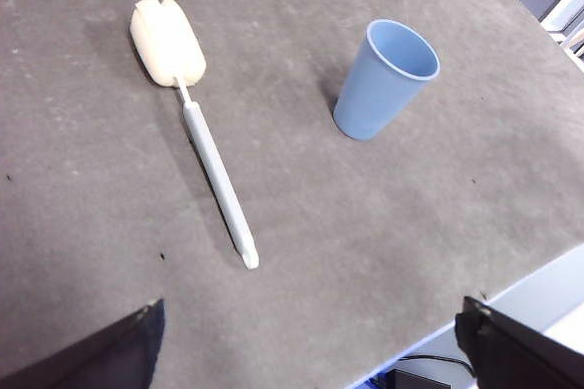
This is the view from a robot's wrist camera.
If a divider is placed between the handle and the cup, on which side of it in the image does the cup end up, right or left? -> right
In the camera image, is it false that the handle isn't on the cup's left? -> yes
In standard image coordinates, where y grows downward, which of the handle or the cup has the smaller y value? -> the cup
